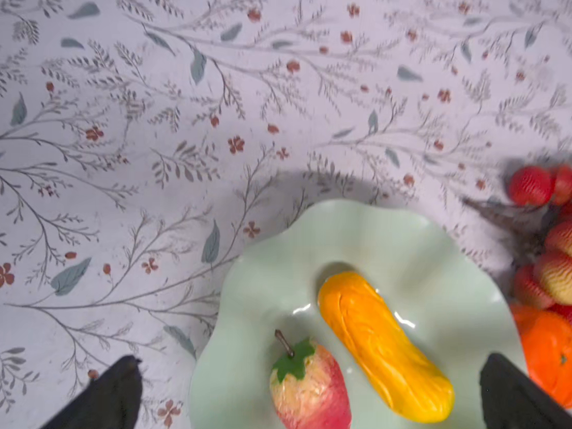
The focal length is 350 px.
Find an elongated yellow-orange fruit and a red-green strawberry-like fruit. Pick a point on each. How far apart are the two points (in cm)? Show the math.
Elongated yellow-orange fruit: at (385, 344), depth: about 25.4 cm
Red-green strawberry-like fruit: at (310, 394), depth: about 22.9 cm
Gap across the image: about 5.8 cm
Depth gap = 25.4 - 22.9 = 2.5 cm
Straight-line distance = sqrt(gap across the image^2 + depth gap^2) = sqrt(5.8^2 + 2.5^2) = 6.3 cm
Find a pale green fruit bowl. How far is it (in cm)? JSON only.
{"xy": [447, 242], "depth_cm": 27.6}
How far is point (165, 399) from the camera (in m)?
0.260
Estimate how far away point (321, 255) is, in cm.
28.5
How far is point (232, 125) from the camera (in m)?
0.342
